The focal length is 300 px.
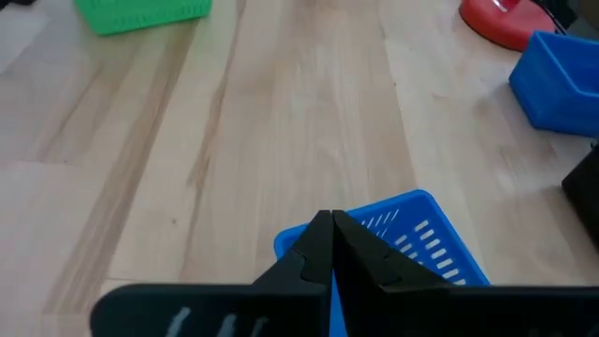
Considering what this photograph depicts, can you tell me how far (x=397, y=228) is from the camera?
8.68 inches

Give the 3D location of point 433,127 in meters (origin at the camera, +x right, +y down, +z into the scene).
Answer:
(0.143, -0.046, 0.327)

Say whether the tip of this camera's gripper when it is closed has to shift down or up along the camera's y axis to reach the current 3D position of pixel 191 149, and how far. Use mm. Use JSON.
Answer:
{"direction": "up", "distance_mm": 36}

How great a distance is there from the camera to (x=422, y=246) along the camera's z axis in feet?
0.69

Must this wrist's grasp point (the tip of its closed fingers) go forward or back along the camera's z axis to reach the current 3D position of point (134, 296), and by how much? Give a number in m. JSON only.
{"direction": "back", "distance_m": 0.075}

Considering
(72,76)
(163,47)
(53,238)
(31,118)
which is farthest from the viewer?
(163,47)

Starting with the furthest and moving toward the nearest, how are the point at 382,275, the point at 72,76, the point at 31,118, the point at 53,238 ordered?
the point at 72,76 → the point at 31,118 → the point at 53,238 → the point at 382,275

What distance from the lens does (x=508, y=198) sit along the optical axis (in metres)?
0.29

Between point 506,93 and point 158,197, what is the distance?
42.6 cm

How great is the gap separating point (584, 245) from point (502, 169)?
0.10m

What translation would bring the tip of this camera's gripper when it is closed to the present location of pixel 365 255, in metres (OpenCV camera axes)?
(0.004, 0.001, -0.039)

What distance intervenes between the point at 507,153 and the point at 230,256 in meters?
0.31

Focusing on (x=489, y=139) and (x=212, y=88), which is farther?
(x=489, y=139)

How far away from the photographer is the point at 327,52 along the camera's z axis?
1.197 feet

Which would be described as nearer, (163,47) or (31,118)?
(31,118)

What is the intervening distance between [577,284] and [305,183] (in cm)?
24.6

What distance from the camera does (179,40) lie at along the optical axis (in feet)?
1.08

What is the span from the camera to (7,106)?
0.24m

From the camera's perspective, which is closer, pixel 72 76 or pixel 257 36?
pixel 72 76

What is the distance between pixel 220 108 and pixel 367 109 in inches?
5.96

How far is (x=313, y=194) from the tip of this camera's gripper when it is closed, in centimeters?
14.4

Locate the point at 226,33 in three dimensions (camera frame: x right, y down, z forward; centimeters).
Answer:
(-8.7, -15.9, 35.0)

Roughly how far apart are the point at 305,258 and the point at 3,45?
1.230ft

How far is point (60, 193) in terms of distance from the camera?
21.5 centimetres

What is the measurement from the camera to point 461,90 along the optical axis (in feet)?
1.23

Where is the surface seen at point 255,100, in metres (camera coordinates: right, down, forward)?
(-0.045, -0.069, 0.299)

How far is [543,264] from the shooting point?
258 mm
